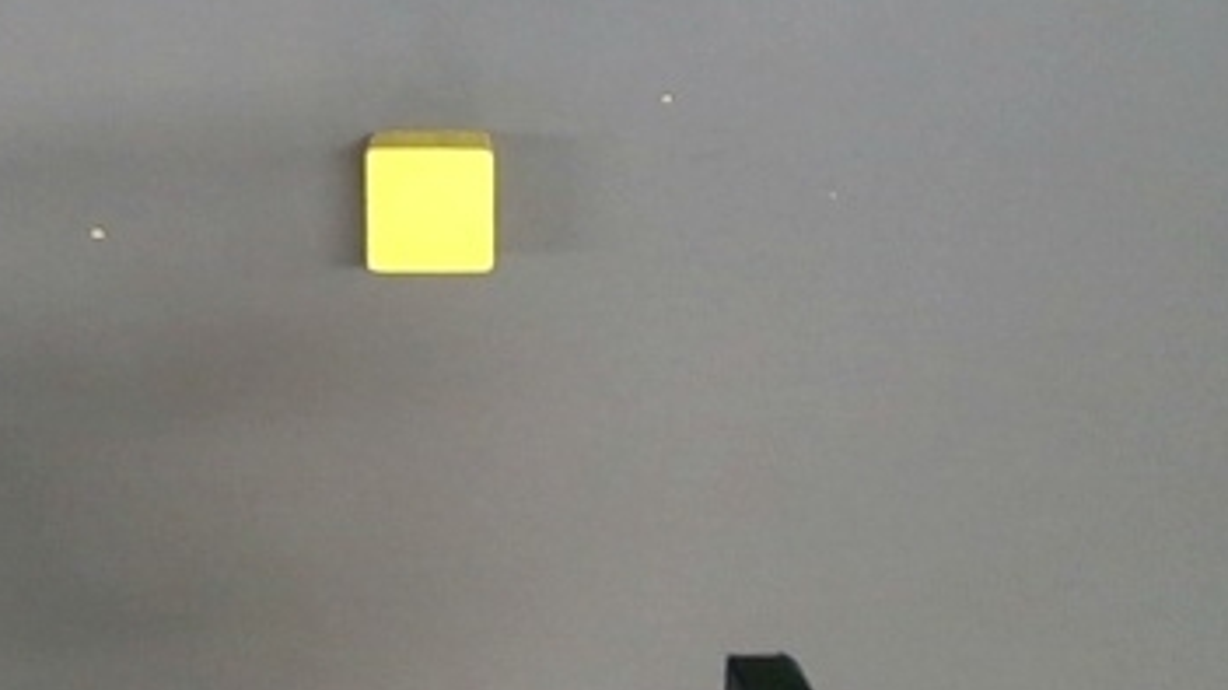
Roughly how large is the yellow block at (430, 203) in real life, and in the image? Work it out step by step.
Physical span: about 5.3 cm
Opposite edges: (430, 134), (430, 271)
Span in the image = 271 - 134 = 137 px
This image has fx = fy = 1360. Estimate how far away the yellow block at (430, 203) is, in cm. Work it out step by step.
Distance from the camera = focal length * physical span / span in the image = 1360 * 5.3 / 137 = 52.6 cm
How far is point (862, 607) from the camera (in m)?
0.606
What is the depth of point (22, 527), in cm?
60.9
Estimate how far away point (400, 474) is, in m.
0.599
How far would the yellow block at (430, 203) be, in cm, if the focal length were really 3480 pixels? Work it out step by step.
Distance from the camera = focal length * physical span / span in the image = 3480 * 5.3 / 137 = 134.6 cm
